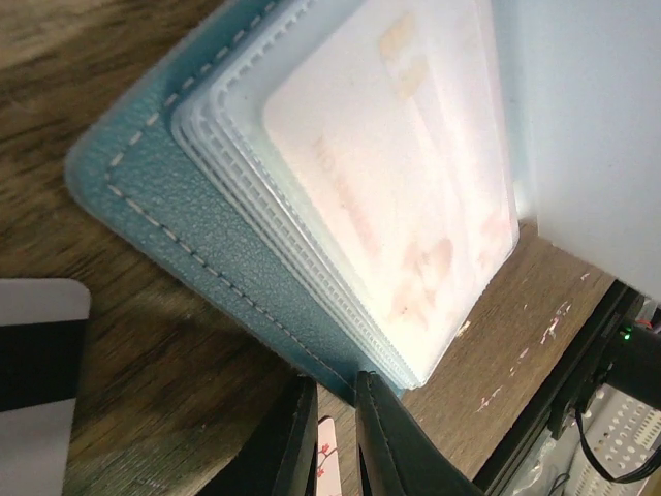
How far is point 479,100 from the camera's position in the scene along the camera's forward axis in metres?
0.081

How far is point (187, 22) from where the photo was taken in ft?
0.168

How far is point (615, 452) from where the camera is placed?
574mm

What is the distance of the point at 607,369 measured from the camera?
0.367 metres

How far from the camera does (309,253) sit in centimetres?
6.5

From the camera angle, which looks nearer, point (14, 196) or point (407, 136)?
point (14, 196)

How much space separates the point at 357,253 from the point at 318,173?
0.060ft

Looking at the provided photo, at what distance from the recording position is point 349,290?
0.244ft

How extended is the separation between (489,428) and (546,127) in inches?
7.43

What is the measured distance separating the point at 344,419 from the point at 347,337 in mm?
46

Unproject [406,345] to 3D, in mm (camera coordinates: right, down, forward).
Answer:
(17, 22, 94)

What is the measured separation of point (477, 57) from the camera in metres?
0.076

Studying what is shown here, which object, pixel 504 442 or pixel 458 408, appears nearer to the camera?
pixel 458 408

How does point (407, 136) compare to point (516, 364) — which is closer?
point (407, 136)

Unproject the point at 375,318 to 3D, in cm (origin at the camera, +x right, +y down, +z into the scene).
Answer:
(0.8, 1.4, 8.2)

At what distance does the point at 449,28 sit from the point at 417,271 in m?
0.046

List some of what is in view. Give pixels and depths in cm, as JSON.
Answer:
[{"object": "pale pocketed card", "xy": [414, 208], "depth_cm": 7.8}]

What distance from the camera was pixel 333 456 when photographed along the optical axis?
117 mm
